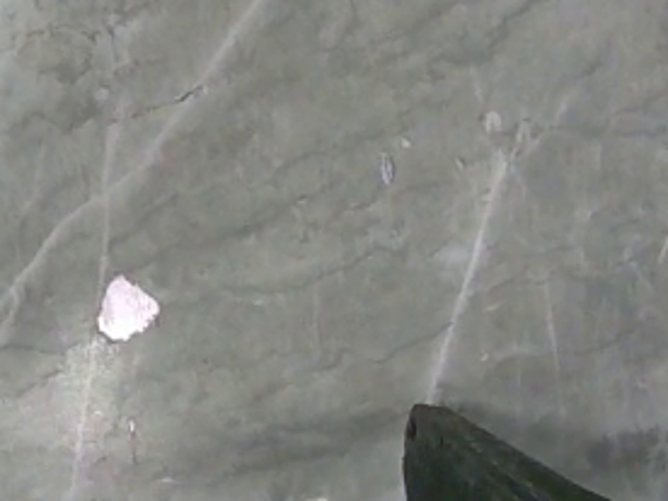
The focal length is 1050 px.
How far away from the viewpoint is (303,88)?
14.8 centimetres

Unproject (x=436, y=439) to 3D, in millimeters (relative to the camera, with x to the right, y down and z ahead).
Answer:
(12, 24, 135)

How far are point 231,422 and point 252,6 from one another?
6.3cm

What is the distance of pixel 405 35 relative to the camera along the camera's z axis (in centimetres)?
14.6

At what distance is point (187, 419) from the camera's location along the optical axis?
6.40 inches

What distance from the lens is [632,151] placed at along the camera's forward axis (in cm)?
15.0

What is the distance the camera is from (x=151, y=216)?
0.153m

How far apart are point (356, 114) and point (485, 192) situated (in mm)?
21

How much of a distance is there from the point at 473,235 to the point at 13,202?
67 millimetres

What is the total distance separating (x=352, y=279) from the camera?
0.156 meters

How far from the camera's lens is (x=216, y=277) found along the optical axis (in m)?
0.156

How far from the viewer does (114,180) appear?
15.2 centimetres

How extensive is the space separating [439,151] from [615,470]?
0.055 meters

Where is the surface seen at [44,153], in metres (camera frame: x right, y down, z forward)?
(-0.043, -0.014, 0.151)

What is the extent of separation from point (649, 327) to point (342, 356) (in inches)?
1.68

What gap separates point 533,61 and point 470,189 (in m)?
0.019

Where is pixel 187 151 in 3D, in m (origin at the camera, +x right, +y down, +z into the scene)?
(-0.021, -0.014, 0.150)

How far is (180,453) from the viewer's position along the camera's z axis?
0.539 feet
